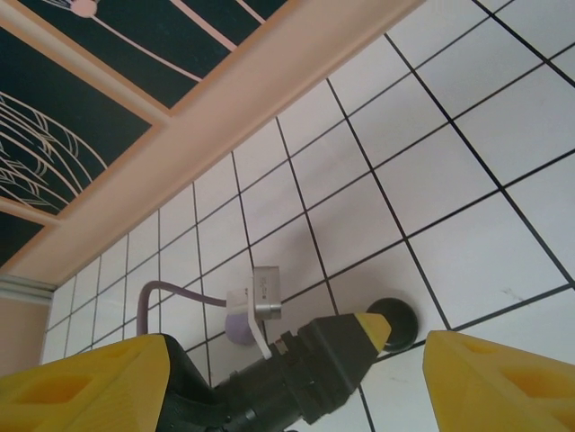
1. Please identify which of pixel column 201, row 103 and pixel column 137, row 341 is nearest the camera.
Pixel column 137, row 341
2. depth from camera for pixel column 322, row 301
Measure in inches. Roughly is fine. Don't use digits.
Sixteen inches
3. i need the depth for pixel column 217, row 331
Measure in inches. Roughly is fine. Don't use digits.
Nineteen inches
4. How far off is pixel column 217, row 331 from pixel column 21, row 296 (inches)? Roughly is fine. Don't use digits.
Twenty-six inches
